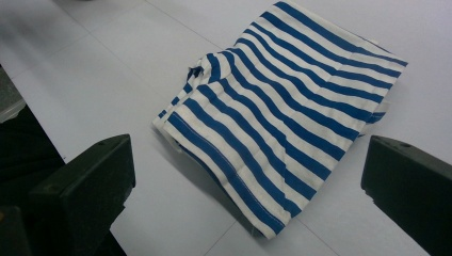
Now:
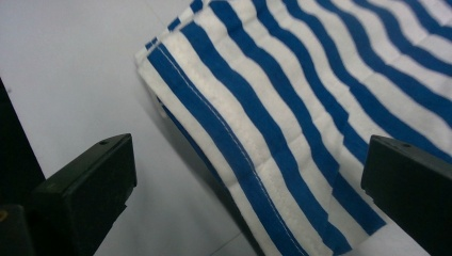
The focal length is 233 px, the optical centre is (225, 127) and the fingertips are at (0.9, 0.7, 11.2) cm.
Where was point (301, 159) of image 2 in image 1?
[262, 164]
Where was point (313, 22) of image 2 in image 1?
[256, 89]
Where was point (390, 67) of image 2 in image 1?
[303, 107]
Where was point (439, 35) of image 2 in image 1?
[325, 87]
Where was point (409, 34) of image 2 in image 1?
[310, 89]
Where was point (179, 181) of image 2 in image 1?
[190, 196]
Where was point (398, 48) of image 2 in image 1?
[305, 96]
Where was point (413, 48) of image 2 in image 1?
[313, 95]
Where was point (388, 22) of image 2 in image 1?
[297, 84]
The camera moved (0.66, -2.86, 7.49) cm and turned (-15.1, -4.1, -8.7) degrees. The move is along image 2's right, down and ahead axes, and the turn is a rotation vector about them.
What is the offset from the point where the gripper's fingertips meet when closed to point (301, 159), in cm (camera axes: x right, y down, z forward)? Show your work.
Same point in image 1: (262, 164)
Lens distortion: small
Corrected for the turn = (262, 164) rotated by (15.1, 4.1, 8.7) degrees = (277, 109)
Parallax in y = 109 − 159 = -50 px
Pixels from centre = 109 − 127 = -18 px
Depth = (focal length × move down − pixels from centre × move ahead) / parallax = (233 × (-2.86) − (-18) × 7.49) / (-50) = (-666.38 − (-134.82)) / (-50) = -531.56 / (-50) = 10.6 cm
Right of the camera = (x − centre x) × depth / focal length = (301 − 225) × 10.6 / 233 = 3.5 cm
Down from the camera = (y − centre y) × depth / focal length = (159 − 127) × 10.6 / 233 = 1.5 cm
From the fingertips = (right, down, depth) − fingertips = (3.5, 1.5, 10.6) − (0.9, 0.7, 11.2) = (2.6, 0.8, -0.6) cm
If I closed now, would that point be between the fingertips? maybe
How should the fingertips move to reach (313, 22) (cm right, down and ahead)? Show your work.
Same point in image 1: (256, 89)
Lens distortion: small
Corrected for the turn = (256, 89) rotated by (15.1, 4.1, 8.7) degrees = (287, 28)
Parallax in x = 287 − 313 = -26 px
Pixels from centre = 287 − 225 = 62 px
Depth = (focal length × move right − pixels from centre × move ahead) / parallax = (233 × 0.66 − 62 × 7.49) / (-26) = (153.78 − 464.38) / (-26) = -310.6 / (-26) = 11.9 cm
Right of the camera = (x − centre x) × depth / focal length = (313 − 225) × 11.9 / 233 = 4.5 cm
Down from the camera = (y − centre y) × depth / focal length = (22 − 127) × 11.9 / 233 = -5.4 cm
From the fingertips = (right, down, depth) − fingertips = (4.5, -5.4, 11.9) − (0.9, 0.7, 11.2) = (3.6, -6.1, 0.7) cm
If I closed now, would that point be between the fingertips? no
